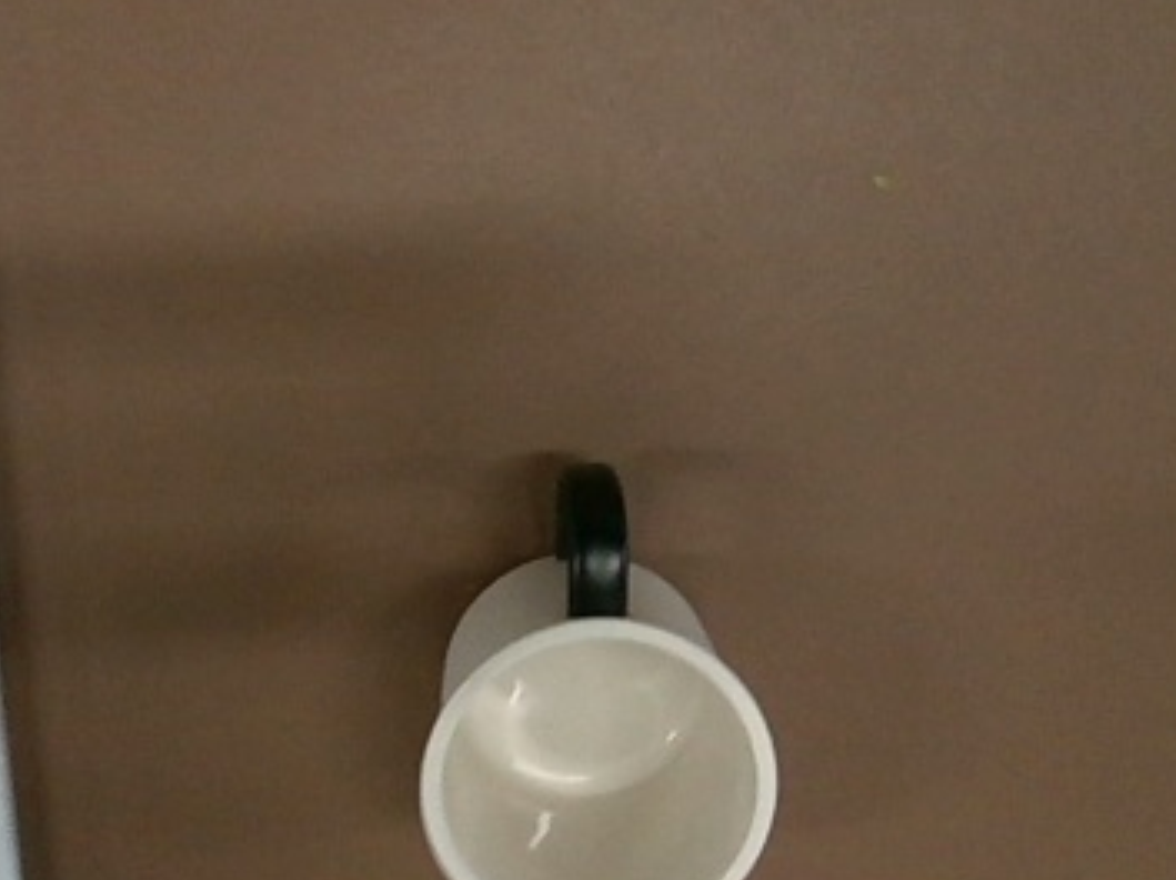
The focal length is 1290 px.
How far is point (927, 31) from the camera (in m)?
0.379
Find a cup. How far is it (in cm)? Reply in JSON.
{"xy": [601, 761], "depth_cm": 41.9}
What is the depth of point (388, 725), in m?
0.427
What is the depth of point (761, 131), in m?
0.386
